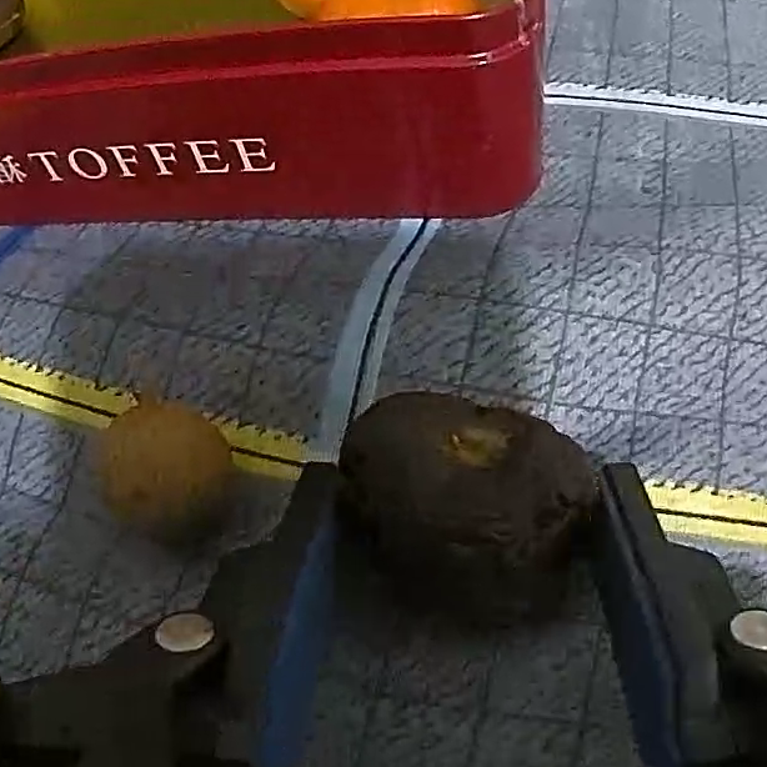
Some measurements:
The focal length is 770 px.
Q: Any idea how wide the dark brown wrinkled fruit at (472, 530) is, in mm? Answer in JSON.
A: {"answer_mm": 37}
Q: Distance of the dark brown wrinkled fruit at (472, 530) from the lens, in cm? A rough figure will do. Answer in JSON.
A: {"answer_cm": 10}
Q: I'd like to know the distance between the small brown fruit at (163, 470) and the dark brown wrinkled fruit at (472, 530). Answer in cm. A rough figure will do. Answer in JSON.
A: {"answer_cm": 5}
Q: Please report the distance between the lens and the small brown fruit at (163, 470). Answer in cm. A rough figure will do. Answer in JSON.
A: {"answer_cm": 12}
